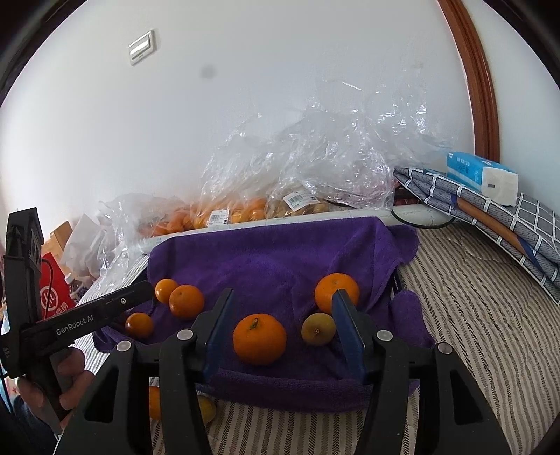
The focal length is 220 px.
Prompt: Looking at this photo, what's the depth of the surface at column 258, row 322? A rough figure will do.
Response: 15 centimetres

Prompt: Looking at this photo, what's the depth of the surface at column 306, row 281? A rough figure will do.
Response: 22 centimetres

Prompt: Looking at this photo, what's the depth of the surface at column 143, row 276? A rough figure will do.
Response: 27 centimetres

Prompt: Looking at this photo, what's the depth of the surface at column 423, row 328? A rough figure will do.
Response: 12 centimetres

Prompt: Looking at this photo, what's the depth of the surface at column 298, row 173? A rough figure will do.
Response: 36 centimetres

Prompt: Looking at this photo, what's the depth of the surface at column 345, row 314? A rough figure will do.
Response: 9 centimetres

